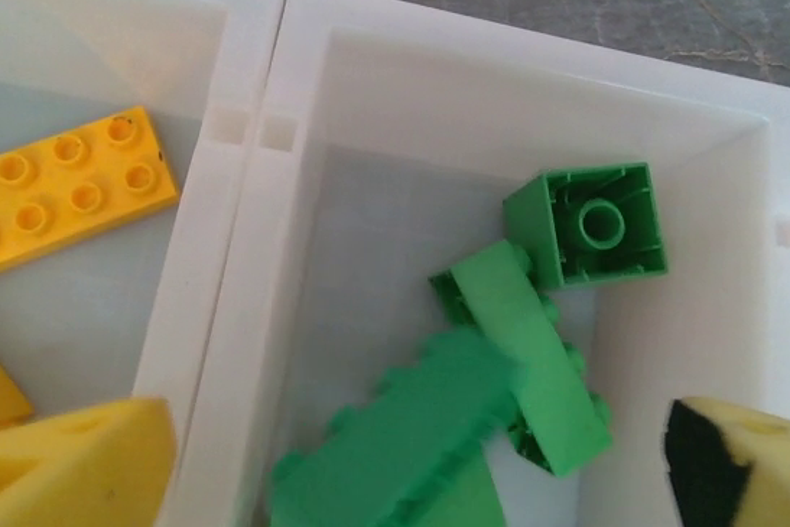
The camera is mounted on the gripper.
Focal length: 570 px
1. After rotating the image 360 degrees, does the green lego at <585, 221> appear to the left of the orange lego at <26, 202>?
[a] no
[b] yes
a
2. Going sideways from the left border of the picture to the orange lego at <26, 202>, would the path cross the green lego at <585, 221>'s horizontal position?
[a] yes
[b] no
b
